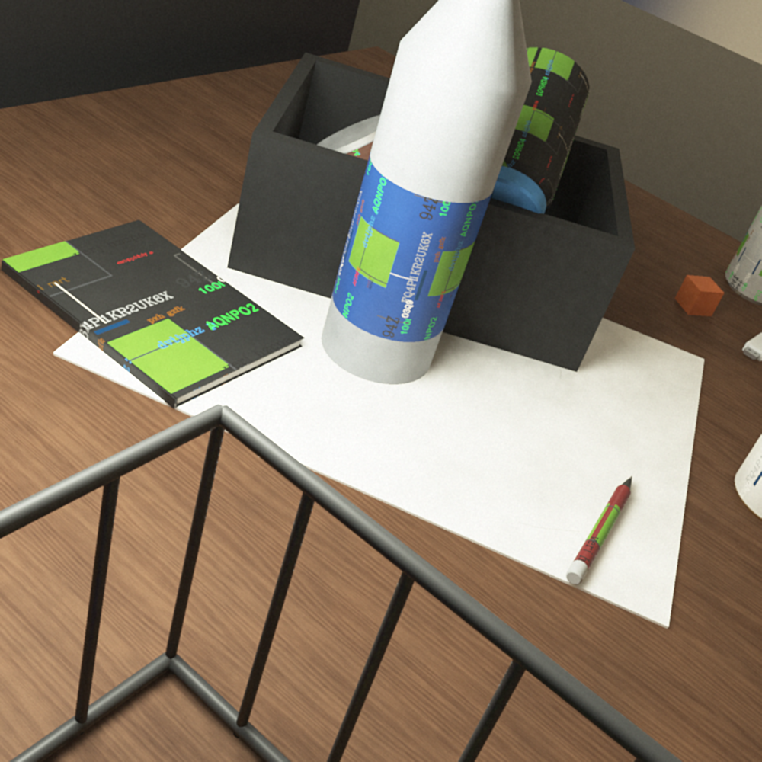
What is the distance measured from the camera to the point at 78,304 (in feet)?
2.31

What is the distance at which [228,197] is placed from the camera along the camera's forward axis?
2.976 feet

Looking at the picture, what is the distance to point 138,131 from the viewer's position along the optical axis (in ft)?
3.17

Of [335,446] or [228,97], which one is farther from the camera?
[228,97]

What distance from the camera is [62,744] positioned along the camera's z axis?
452 mm

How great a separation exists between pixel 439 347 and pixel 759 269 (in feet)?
1.29

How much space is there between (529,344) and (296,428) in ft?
0.77

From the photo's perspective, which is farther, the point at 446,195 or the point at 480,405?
the point at 480,405

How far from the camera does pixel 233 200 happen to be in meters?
0.91

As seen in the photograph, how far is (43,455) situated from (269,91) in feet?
2.13

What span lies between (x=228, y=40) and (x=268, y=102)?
14.9 cm

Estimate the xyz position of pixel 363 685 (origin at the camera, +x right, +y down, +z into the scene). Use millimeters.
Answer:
(-7, 125, 407)

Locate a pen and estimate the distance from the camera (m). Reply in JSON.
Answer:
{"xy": [599, 533], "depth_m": 0.651}

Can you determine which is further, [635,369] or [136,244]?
[635,369]

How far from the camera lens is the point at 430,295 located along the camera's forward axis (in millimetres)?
697

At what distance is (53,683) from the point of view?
0.48 metres

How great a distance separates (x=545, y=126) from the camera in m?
0.76

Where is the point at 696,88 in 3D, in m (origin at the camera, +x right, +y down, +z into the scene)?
(1.363, -1.264, 4.299)
